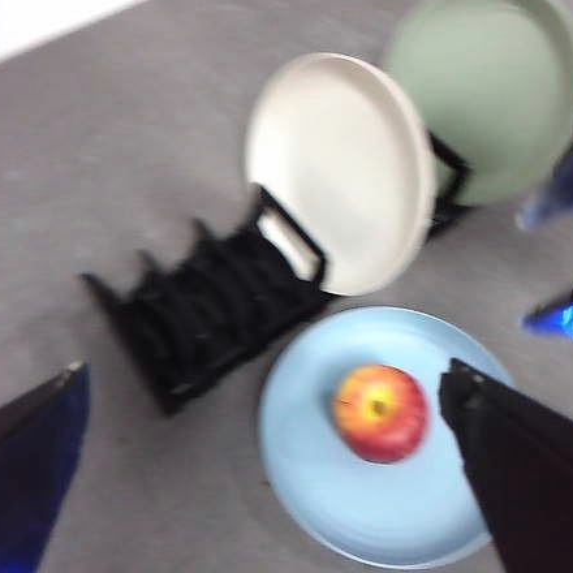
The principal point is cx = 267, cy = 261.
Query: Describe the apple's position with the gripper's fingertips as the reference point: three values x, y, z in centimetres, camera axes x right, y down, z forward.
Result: (8.4, 8.3, 30.4)
